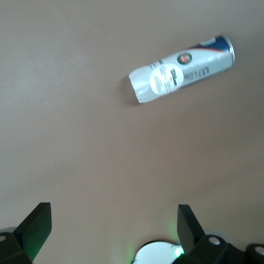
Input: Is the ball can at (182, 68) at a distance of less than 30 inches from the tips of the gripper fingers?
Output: Yes
